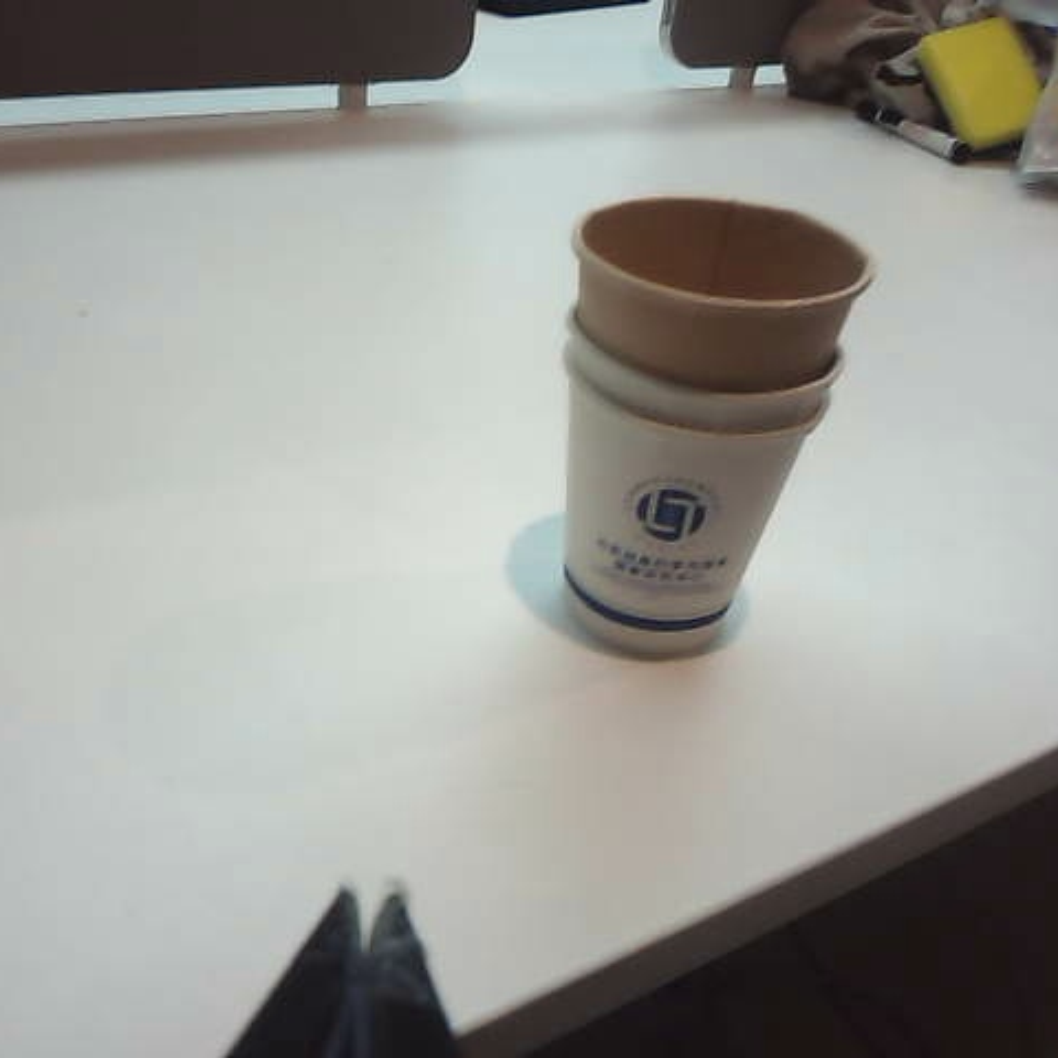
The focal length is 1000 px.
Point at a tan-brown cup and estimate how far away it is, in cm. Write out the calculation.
Position in the image: (750, 325)
Opposite edges: (580, 281), (850, 308)
Apparent span = √((850 − 580)² + (308 − 281)²) = 271 px
Real span ≈ 6.5 cm
Depth = focal length × real span ÷ apparent span = 1000 × 6.5 ÷ 271 = 24.0 cm
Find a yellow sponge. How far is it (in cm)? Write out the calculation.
Position in the image: (981, 76)
Opposite edges: (940, 101), (1029, 63)
Apparent span = √((1029 − 940)² + (101 − 63)²) = 97 px
Real span ≈ 7.6 cm
Depth = focal length × real span ÷ apparent span = 1000 × 7.6 ÷ 97 = 78.4 cm
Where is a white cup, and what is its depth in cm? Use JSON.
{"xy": [677, 468], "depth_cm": 26.0}
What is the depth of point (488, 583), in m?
0.33
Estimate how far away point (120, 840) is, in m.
0.24
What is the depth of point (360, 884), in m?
0.24
